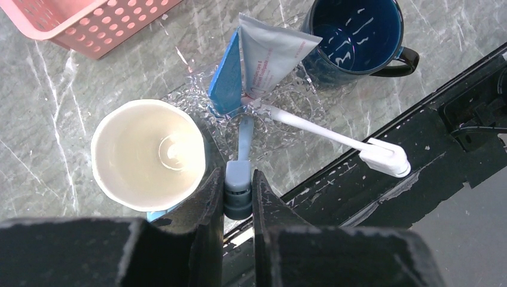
Find the left/right offset of the white toothbrush at x=382, y=155 relative to the tips of the gripper. Answer: From here, 9.1 cm right.
how much further does the gripper need to advance to be level with the white toothbrush at x=382, y=155 Answer: Roughly 2.2 cm.
Gripper pointing at the dark blue mug with under 5 cm of offset from its axis? (Y/N) Answer: N
